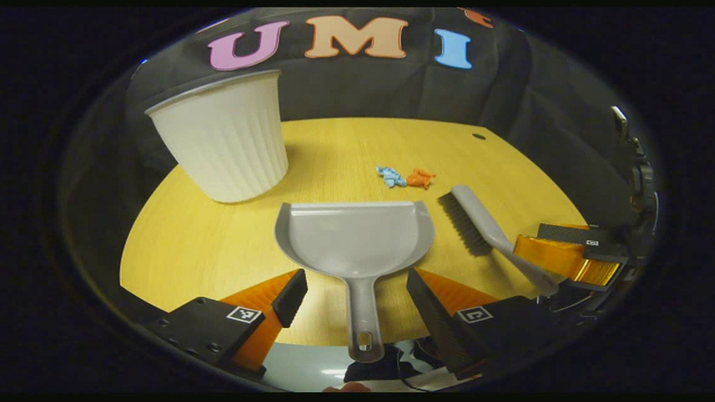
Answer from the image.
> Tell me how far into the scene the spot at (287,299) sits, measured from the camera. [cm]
10.5
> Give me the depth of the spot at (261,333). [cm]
6.6
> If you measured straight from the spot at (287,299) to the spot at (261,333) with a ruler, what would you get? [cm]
3.9
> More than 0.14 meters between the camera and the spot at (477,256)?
Yes
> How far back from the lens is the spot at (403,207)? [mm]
270
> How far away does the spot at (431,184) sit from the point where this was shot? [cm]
33.3
